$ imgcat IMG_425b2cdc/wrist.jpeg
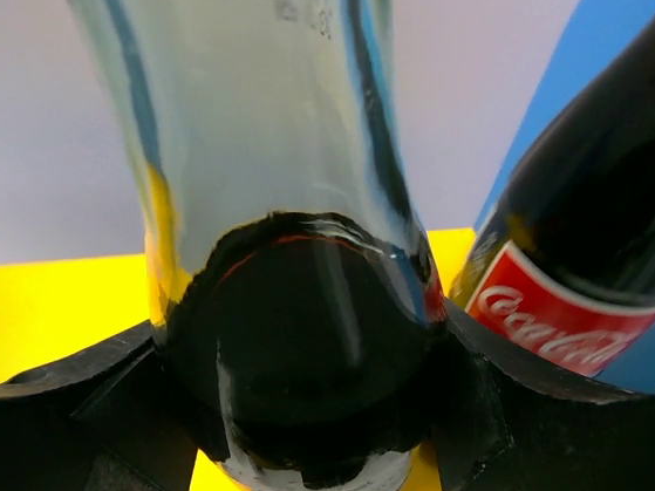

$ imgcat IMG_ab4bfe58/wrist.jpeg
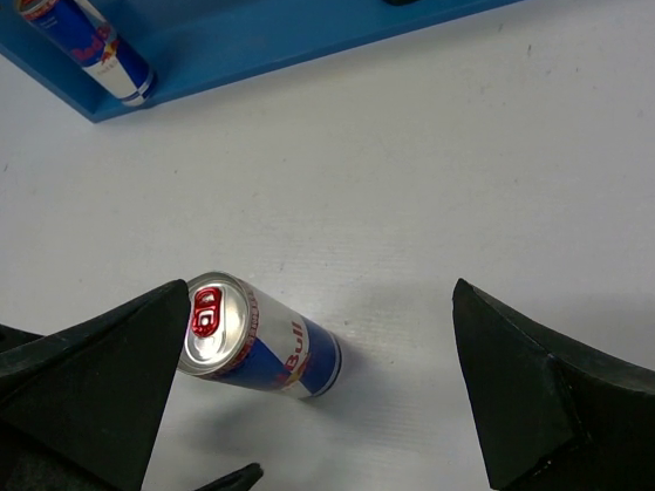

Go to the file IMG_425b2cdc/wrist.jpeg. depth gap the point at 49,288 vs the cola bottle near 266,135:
22.8 cm
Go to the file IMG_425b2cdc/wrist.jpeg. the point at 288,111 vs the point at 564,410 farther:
the point at 288,111
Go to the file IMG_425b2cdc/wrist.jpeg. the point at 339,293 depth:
8.3 cm
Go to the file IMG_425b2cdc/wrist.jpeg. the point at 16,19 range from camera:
32.4 cm
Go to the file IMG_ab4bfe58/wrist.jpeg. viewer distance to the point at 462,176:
35.0 cm
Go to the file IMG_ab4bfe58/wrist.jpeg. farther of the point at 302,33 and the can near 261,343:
the point at 302,33
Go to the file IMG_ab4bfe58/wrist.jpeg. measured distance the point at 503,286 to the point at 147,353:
25.3 cm
